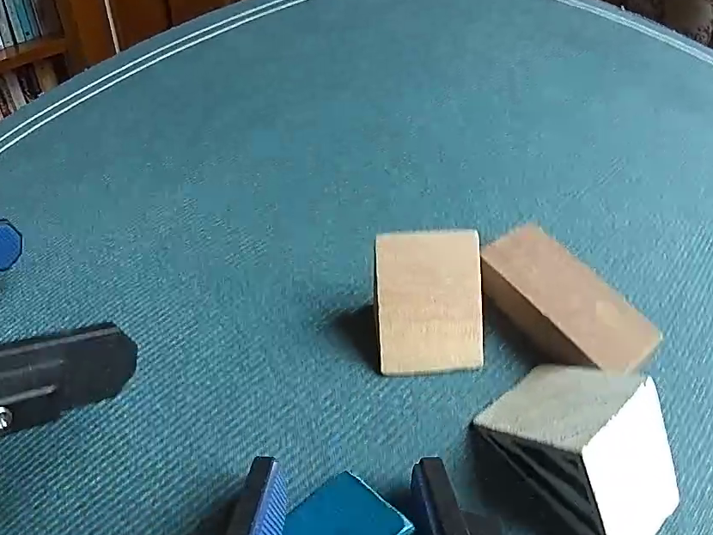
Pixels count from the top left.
1. If crop_x is updated from the light wooden wedge's center x to the brown rectangular block located at 569,299's center x, does the crop move toward the left or right?
right
2. From the camera's view, does putting your hand on the left side of the brown rectangular block located at 569,299 and pushing move the brown rectangular block located at 569,299 toward the light wooden wedge?
no
